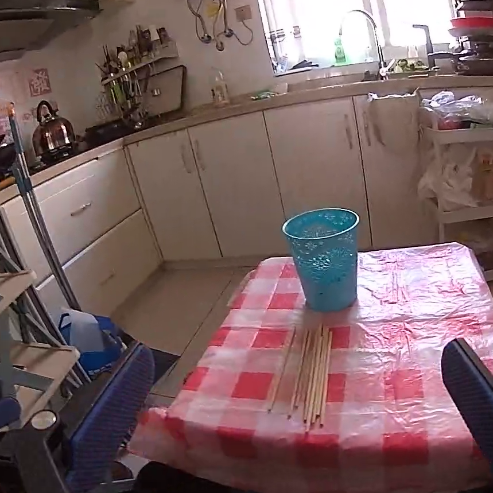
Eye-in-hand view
Q1. Give an estimate of the overall length of the teal perforated bucket at (334, 262). Use centimetres.
A1. 19.5 cm

Q2. check: width of the teal perforated bucket at (334, 262) < 20 cm?
A2. Yes

Q3. Find which of the teal perforated bucket at (334, 262) and the kettle at (54, 135) lies farther from the camera.
A3. The kettle

Q4. For the log: distance between the kettle at (54, 135) and the teal perforated bucket at (334, 262), in centimetres?
A4. 159.6 cm

